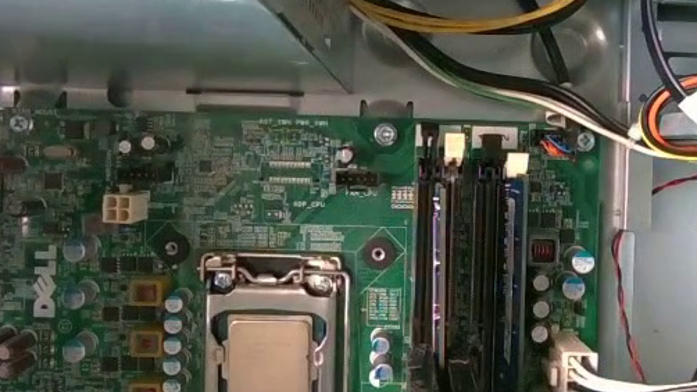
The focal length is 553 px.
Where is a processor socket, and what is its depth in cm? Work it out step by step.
Location: (271, 356)
Edge pixels: (223, 359), (311, 363)
Apparent span = sqrt((311 - 223)**2 + (363 - 359)**2) = 88 px
Real span ~ 3.1 cm
Distance from the camera = focal length * real span / apparent span = 553 * 3.1 / 88 = 19.5 cm
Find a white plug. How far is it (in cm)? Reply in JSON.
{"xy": [572, 356], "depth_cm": 17.8}
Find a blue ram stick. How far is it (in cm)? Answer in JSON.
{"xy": [516, 272], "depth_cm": 18.6}
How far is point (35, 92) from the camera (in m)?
0.201
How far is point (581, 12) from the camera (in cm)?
20.8
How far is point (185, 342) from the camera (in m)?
0.195
